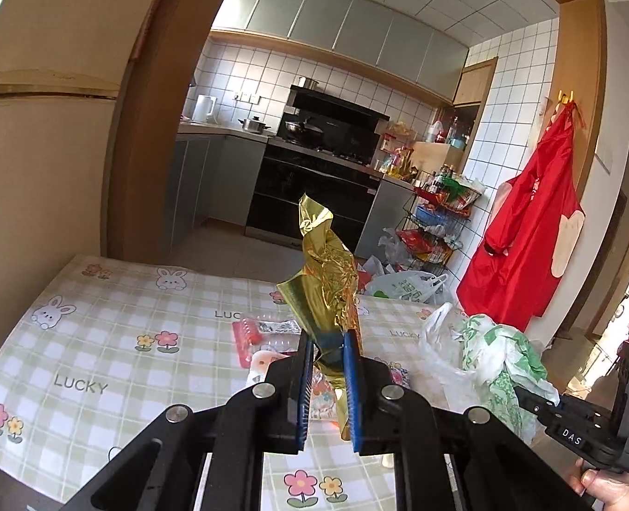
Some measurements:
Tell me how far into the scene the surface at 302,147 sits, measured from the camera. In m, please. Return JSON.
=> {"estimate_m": 2.001}
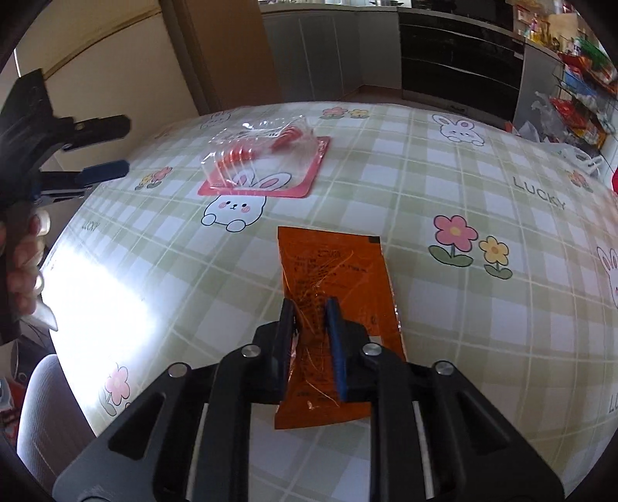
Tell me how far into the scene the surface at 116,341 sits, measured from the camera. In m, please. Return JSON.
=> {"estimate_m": 0.155}
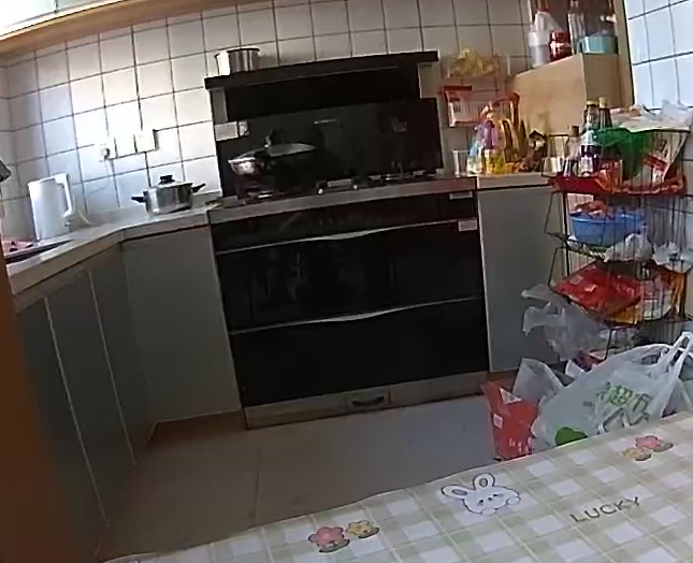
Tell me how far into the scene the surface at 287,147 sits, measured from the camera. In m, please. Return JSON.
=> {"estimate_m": 2.397}
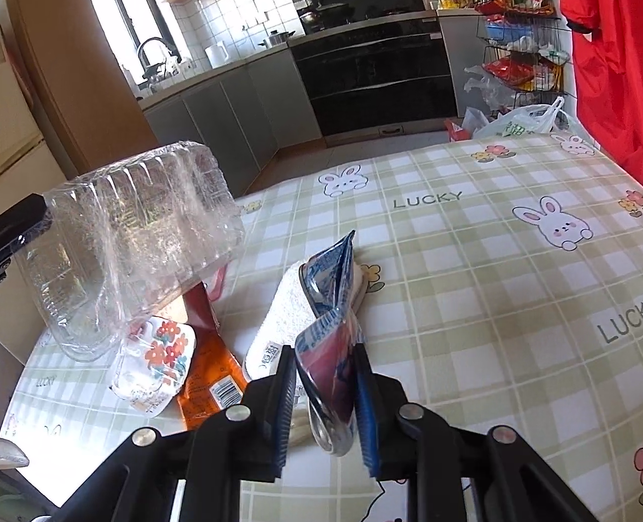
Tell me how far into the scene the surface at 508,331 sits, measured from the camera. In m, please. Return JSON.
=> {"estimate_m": 0.211}
